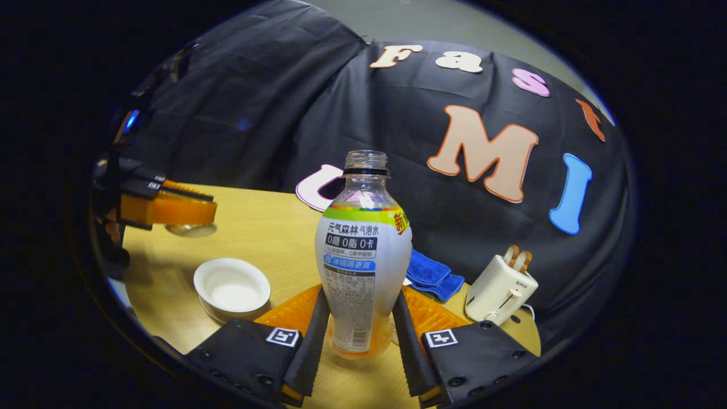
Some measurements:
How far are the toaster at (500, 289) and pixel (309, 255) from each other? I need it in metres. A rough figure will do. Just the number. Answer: 0.45
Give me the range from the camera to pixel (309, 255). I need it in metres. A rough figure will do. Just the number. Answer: 0.34
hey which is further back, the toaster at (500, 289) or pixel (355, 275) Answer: toaster at (500, 289)
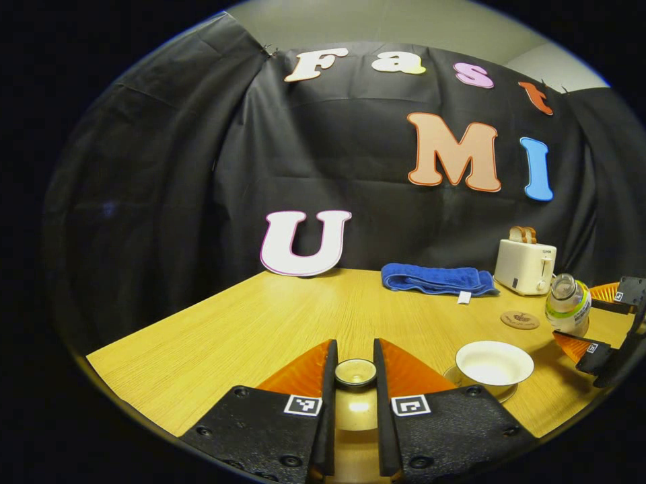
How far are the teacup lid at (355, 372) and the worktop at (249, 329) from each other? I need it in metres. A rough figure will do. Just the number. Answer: 0.26
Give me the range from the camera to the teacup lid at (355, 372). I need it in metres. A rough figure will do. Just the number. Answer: 0.10
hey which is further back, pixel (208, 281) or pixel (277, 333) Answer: pixel (208, 281)
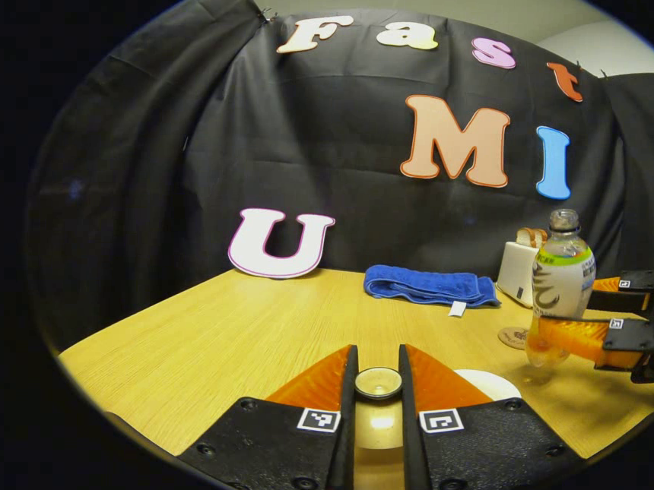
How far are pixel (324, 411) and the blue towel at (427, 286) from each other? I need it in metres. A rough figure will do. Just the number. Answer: 0.57
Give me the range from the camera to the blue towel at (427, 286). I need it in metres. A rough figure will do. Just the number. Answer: 0.58
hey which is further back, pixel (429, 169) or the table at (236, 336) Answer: pixel (429, 169)
